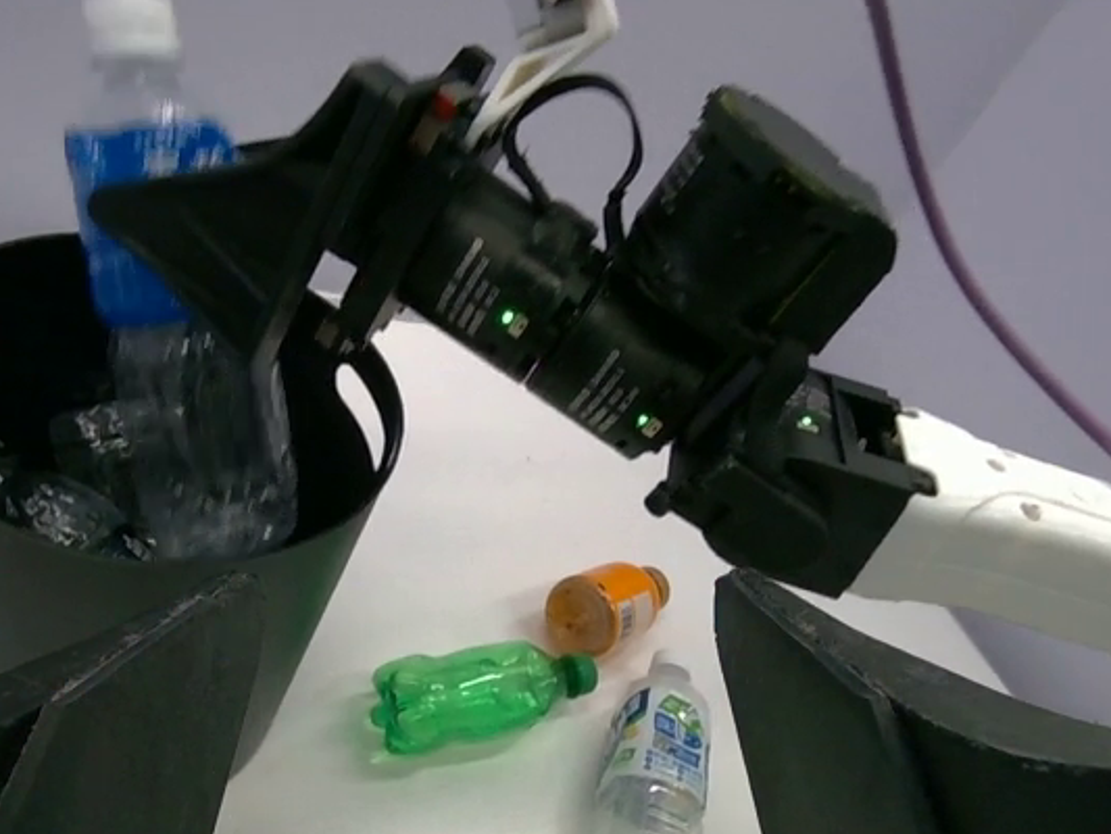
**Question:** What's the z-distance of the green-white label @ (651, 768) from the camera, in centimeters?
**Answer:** 51.8

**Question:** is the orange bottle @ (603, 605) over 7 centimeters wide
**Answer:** Yes

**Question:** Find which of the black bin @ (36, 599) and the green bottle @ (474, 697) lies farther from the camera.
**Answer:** green bottle

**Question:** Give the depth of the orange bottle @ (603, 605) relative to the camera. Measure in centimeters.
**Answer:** 59.0

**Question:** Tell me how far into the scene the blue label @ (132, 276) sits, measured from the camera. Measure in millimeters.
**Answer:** 298

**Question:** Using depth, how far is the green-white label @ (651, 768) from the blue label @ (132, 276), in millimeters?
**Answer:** 407

